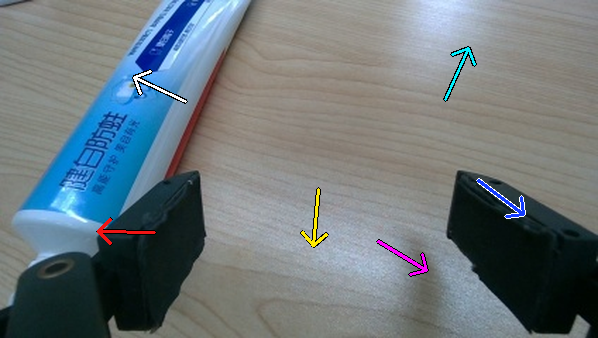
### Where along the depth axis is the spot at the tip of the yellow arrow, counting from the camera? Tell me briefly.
About 118 mm from the camera.

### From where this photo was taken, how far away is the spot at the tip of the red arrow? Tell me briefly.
Around 92 mm.

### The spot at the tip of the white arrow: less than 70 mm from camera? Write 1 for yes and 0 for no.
0

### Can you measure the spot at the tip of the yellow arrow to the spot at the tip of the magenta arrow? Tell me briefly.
42 mm or so.

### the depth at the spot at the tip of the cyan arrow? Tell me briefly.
Roughly 170 mm from the viewpoint.

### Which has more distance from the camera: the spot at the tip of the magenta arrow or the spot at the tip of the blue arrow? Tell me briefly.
I'd go with the spot at the tip of the magenta arrow.

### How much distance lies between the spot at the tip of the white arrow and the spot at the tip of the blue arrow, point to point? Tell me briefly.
Roughly 135 mm.

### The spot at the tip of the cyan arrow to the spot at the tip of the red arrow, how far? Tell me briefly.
That's roughly 195 mm.

